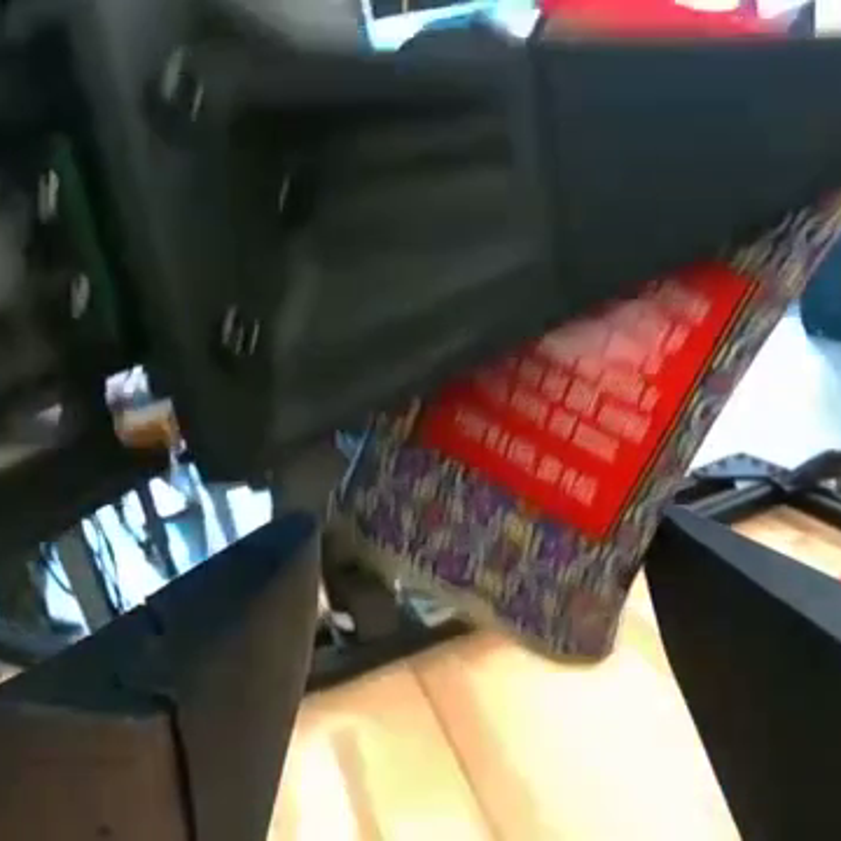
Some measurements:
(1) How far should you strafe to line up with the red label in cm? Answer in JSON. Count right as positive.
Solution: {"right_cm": 0.4}
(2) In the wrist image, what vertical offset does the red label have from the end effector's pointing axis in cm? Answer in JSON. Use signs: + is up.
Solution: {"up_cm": 2.4}
